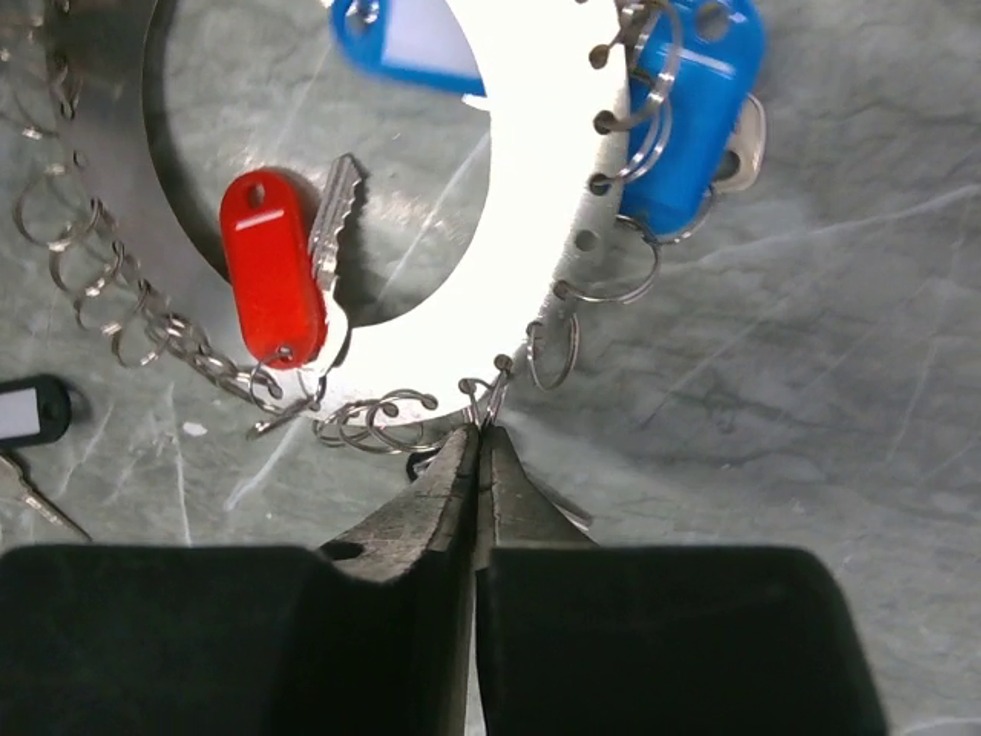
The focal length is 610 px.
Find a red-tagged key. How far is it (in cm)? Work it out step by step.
Pixel: (273, 287)
Endpoints: (251, 172), (293, 366)
Span in the image = sqrt((293 - 251)**2 + (366 - 172)**2) = 198 px
Actual span ~ 4.8 cm
Distance from the camera = focal length * actual span / span in the image = 610 * 4.8 / 198 = 14.8 cm
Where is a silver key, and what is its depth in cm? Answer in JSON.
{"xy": [32, 497], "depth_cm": 22.1}
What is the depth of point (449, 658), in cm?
6.8
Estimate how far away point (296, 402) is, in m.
0.170
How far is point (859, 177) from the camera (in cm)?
12.5
